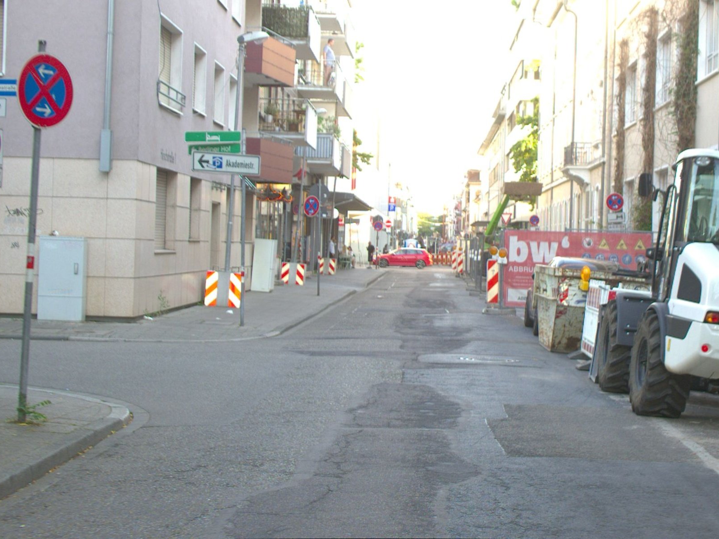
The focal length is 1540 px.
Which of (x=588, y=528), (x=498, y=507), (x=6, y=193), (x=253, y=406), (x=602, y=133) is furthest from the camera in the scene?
(x=602, y=133)

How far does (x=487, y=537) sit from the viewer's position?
8.88 meters

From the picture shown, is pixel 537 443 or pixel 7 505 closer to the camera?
pixel 7 505

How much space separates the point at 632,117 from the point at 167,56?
28702 millimetres

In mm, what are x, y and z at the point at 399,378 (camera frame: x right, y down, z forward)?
(500, 1344, 19090)

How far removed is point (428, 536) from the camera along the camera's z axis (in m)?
8.79

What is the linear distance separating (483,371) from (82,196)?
9157mm

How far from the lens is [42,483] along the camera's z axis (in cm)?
1021

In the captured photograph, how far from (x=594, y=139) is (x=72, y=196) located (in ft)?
148

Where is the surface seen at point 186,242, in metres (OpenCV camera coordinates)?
(-3.45, -0.54, 30.73)

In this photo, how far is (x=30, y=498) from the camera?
9833 mm

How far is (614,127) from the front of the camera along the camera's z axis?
199 feet

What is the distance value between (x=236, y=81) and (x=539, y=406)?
2208cm

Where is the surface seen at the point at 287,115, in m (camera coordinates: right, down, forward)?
(-2.14, -4.54, 45.61)

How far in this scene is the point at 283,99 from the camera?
161 ft

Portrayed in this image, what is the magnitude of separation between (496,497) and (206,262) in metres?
23.0

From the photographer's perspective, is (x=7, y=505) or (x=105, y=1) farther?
(x=105, y=1)

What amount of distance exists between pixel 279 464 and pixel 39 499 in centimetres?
217

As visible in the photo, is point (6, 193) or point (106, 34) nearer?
point (6, 193)

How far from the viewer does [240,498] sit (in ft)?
32.5

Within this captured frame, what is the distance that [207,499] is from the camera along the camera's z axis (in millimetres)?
9990

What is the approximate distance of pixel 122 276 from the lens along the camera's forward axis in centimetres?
2643

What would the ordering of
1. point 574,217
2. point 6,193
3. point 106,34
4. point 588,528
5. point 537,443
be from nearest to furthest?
point 588,528 → point 537,443 → point 6,193 → point 106,34 → point 574,217
